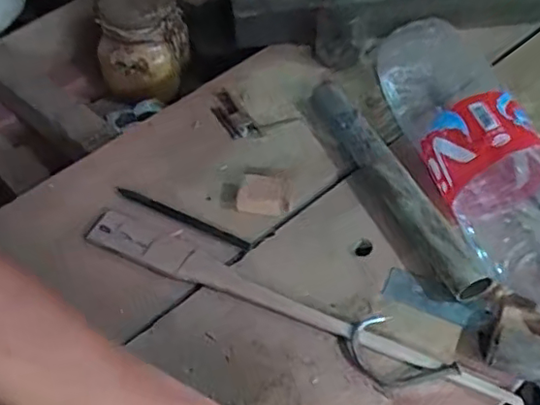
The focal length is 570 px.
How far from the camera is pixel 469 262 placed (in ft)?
1.47

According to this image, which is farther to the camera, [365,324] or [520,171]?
[520,171]

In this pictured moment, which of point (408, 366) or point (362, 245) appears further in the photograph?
point (362, 245)

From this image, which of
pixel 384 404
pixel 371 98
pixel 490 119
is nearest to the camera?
pixel 384 404

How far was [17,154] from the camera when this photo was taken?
0.73 meters

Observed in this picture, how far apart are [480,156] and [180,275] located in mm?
255

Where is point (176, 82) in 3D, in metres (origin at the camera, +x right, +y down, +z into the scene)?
(-0.120, -0.154, 0.727)

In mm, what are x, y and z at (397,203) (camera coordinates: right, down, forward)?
(105, 1, 483)

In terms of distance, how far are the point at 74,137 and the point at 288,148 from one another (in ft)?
0.88

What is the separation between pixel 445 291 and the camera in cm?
46.4

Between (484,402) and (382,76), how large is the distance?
333 mm

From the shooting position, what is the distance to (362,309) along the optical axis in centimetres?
45.3

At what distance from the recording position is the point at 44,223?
0.51 m

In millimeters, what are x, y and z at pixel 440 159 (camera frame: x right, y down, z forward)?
(140, -36, 488)

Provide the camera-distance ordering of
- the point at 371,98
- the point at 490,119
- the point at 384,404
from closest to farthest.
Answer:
the point at 384,404 → the point at 490,119 → the point at 371,98

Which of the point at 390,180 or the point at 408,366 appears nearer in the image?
the point at 408,366

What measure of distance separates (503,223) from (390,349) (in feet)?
0.48

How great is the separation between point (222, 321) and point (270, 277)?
0.06 meters

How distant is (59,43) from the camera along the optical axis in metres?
0.79

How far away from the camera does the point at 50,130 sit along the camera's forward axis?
2.303 feet

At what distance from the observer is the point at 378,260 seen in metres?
0.48

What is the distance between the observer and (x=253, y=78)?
635 mm

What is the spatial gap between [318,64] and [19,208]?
34.9cm
